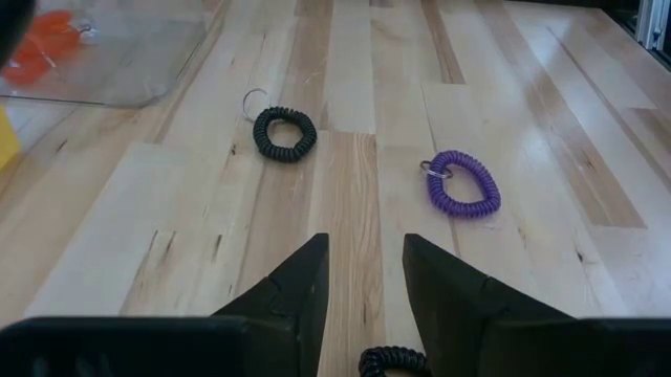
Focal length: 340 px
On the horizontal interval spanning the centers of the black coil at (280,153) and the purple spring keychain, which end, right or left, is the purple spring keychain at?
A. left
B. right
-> B
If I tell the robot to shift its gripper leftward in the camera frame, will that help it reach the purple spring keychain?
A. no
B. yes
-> A
